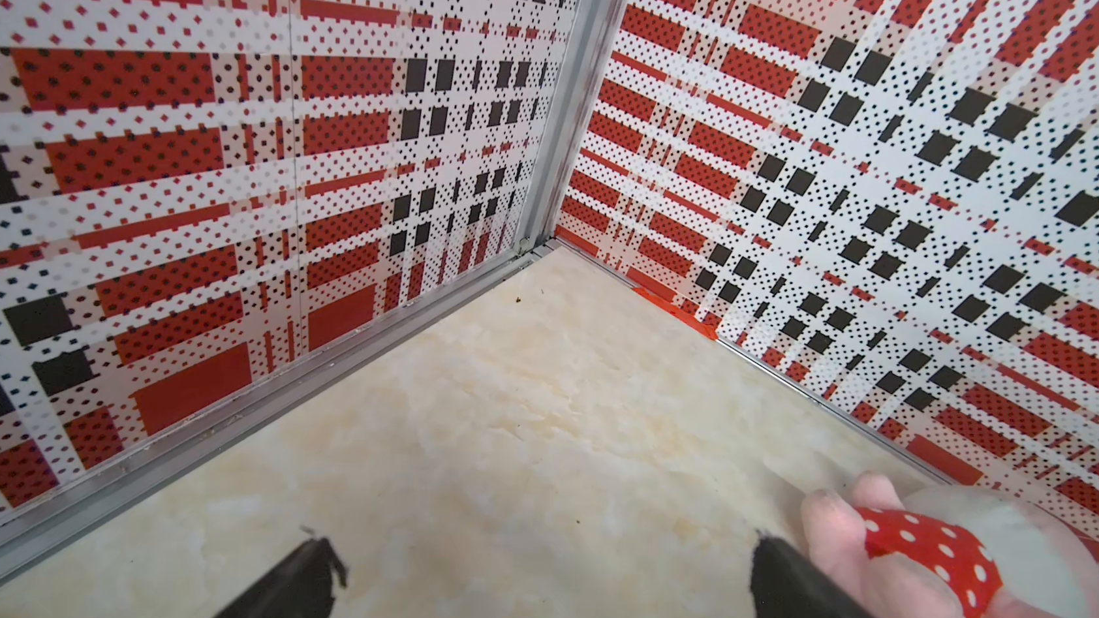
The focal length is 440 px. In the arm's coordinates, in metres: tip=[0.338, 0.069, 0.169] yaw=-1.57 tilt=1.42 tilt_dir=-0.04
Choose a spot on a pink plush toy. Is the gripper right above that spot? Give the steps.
Pink plush toy: at (957, 561)
Spot straight below the gripper: below the image
Gap right in the image: about 0.291 m
Gap up in the image: about 0.087 m
Image right, in the arm's axes = (cos(yaw), sin(yaw)) = (cos(-1.57), sin(-1.57)) = (0.001, -1.000)
Image up, in the arm's axes = (-sin(yaw), cos(yaw)) = (1.000, 0.001)
Move = gap right * image right + gap up * image up = 0.291 * (0.001, -1.000) + 0.087 * (1.000, 0.001) = (0.087, -0.291) m
New position = tip + move = (0.338, 0.069) + (0.087, -0.291) = (0.425, -0.222) m
Length of the move = sqrt(0.087^2 + (-0.291)^2) = 0.304 m
Lined up (within 0.02 m)? 0.304 >= 0.02, so no
